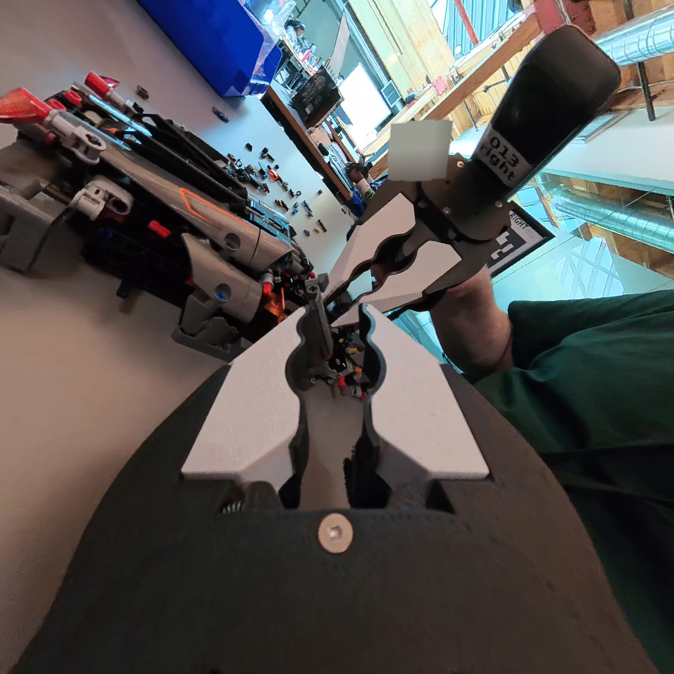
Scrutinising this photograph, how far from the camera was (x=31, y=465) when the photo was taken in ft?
0.293

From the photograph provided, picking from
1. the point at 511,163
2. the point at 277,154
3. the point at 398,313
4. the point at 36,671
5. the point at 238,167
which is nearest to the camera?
the point at 36,671

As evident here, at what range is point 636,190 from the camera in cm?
312.7

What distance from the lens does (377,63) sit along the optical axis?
15.989ft

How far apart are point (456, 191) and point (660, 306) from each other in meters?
0.280

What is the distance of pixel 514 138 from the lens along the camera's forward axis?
167 millimetres

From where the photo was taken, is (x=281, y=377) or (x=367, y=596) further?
(x=281, y=377)

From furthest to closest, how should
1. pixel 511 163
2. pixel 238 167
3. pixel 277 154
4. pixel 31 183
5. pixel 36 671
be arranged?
pixel 277 154 > pixel 238 167 > pixel 511 163 > pixel 31 183 > pixel 36 671

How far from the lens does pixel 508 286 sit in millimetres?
3580

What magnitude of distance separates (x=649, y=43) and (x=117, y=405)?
339.6cm

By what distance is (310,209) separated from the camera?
495mm

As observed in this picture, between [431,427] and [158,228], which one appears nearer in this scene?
[431,427]

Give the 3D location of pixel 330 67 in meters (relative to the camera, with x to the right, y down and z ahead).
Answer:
(-0.039, -1.726, 1.812)

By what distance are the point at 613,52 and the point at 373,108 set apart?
364.0cm

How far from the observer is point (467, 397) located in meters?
0.081

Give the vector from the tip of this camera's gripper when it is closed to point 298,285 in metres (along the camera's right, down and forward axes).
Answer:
(-0.026, -0.020, 0.042)

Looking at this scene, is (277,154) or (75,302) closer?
(75,302)

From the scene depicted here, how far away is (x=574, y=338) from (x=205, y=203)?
1.204 feet

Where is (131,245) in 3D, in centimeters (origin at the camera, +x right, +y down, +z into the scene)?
(-9.7, -4.3, 13.3)

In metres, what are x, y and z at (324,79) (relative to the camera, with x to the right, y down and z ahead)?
(-0.071, -1.506, 1.657)

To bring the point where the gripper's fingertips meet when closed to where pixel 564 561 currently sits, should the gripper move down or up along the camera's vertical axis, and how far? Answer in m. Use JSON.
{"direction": "down", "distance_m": 0.054}

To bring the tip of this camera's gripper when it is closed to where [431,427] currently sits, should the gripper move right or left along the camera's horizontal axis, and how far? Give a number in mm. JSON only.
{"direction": "right", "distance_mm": 24}

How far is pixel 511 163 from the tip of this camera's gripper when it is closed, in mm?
152

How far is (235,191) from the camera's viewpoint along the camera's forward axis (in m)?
0.158

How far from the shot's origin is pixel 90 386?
0.369 feet

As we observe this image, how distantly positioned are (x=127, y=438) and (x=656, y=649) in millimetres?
304

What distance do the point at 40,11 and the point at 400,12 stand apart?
6716 millimetres
